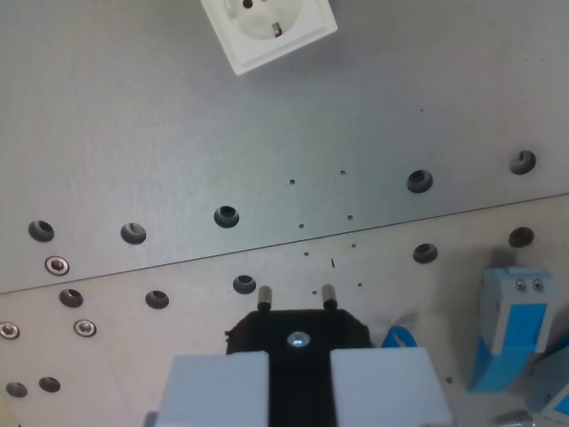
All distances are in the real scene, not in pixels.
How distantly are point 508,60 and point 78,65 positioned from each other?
27.5 cm

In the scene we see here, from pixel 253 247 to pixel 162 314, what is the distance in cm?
9.7

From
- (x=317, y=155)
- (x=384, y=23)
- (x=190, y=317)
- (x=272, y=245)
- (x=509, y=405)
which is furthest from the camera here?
(x=509, y=405)

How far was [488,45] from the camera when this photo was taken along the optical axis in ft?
1.137

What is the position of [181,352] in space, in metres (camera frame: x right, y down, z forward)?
(-0.087, 0.108, 0.456)

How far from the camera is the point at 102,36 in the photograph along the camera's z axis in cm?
33.7

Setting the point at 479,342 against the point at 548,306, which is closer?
the point at 548,306

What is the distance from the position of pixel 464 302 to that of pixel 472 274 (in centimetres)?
2.7

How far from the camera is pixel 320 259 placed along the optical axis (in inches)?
16.42

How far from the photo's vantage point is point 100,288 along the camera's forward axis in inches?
16.69

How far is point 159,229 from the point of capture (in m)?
0.401

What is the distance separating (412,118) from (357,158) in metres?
0.045

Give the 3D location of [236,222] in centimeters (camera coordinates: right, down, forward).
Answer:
(-3.6, -0.1, 40.0)

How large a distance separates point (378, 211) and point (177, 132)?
0.155 m

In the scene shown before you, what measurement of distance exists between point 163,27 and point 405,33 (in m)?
0.151

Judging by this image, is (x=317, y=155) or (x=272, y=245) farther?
(x=272, y=245)

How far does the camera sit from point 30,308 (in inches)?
16.97

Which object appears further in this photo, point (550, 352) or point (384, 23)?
point (550, 352)

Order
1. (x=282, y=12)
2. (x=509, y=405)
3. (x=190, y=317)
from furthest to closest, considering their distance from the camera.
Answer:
(x=509, y=405)
(x=190, y=317)
(x=282, y=12)

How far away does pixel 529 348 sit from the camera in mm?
414

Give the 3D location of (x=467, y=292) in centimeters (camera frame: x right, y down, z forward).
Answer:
(14.6, 5.4, 43.6)

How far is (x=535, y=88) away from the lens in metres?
0.361

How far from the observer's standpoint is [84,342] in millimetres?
449
